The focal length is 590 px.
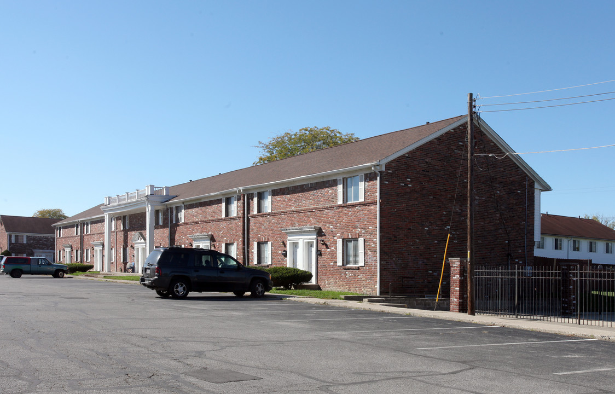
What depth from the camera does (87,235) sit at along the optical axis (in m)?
63.1

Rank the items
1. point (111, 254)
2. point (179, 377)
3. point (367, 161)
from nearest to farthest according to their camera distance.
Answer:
point (179, 377) → point (367, 161) → point (111, 254)

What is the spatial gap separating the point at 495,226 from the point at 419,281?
20.0 feet

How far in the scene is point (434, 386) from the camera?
7.77 meters

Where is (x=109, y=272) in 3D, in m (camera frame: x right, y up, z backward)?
(-17.43, -6.66, -51.47)

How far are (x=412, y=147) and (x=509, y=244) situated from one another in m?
8.24

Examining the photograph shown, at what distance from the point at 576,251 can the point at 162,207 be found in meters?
43.2

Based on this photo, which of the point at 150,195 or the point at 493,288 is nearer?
the point at 493,288

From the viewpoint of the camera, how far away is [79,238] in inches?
2576

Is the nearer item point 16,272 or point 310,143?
point 16,272

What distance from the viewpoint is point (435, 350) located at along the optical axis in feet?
35.6

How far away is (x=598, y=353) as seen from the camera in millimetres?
11602

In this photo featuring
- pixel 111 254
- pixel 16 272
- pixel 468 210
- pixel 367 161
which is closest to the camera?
pixel 468 210

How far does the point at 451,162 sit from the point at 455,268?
8851 millimetres

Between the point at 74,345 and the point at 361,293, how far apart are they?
17696 millimetres

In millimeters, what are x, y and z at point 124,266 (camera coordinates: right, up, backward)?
(-16829, -6415, -53844)

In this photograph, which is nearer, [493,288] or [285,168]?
[493,288]

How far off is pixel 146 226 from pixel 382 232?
2656 cm

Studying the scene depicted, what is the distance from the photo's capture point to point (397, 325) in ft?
49.2

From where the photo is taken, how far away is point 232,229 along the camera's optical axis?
36.8m

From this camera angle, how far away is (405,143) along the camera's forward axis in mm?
28219

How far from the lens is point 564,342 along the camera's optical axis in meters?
13.2

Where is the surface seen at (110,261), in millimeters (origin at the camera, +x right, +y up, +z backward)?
(-18506, -6032, -54938)
